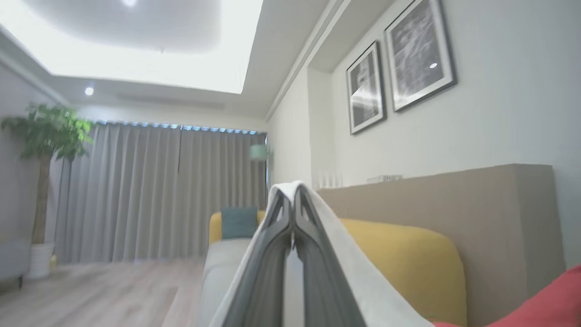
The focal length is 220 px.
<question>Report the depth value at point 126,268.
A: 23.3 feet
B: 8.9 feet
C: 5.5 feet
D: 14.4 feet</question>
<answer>B</answer>
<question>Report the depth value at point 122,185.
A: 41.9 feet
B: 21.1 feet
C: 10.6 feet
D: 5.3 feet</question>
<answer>C</answer>
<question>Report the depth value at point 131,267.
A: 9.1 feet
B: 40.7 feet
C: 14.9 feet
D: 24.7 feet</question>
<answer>A</answer>
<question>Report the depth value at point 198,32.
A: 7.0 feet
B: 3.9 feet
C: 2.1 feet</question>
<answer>A</answer>
